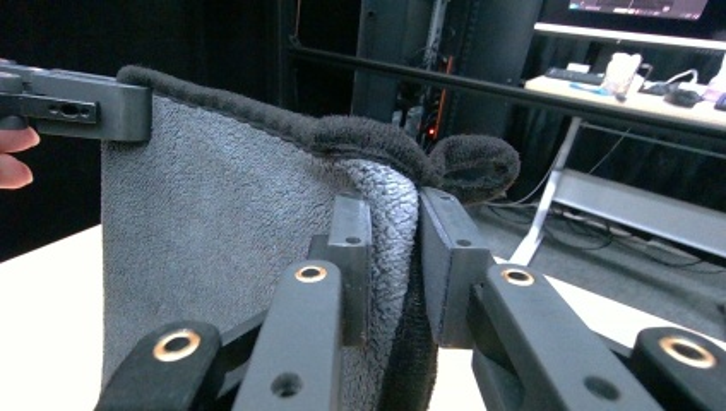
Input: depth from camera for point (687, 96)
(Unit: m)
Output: About 0.994 metres.
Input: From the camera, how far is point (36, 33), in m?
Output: About 0.861 metres.
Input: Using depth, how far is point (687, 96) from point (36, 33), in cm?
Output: About 163.9 centimetres.
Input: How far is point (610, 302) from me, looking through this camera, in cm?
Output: About 44.4 centimetres.
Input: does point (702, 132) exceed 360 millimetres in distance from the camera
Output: Yes.
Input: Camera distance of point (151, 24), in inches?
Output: About 42.6 inches.
